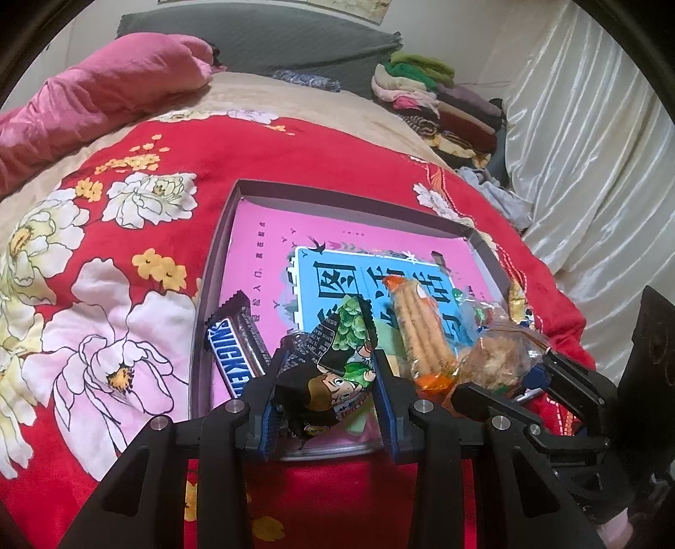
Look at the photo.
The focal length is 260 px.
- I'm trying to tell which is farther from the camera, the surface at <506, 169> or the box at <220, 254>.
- The surface at <506, 169>
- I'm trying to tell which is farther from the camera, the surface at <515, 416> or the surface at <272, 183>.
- The surface at <272, 183>
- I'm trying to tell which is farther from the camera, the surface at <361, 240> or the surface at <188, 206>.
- The surface at <361, 240>
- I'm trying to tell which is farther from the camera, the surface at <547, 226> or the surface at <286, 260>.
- The surface at <547, 226>
